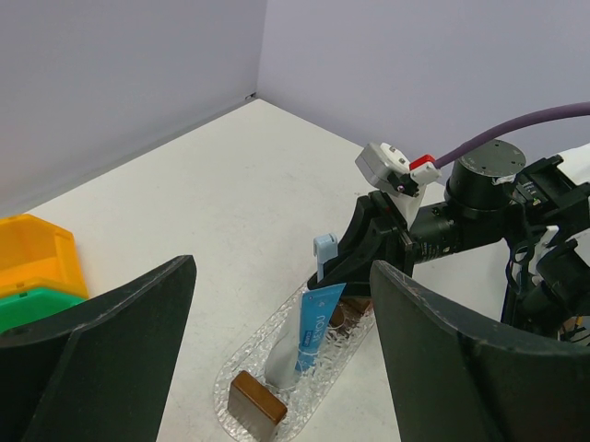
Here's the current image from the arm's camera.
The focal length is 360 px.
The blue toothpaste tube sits 21.7 cm from the gripper's fingertips.
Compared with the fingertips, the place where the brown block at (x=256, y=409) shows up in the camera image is lower.
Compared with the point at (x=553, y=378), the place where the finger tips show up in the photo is higher.
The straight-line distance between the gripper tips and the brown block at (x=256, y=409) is 25.1 cm.
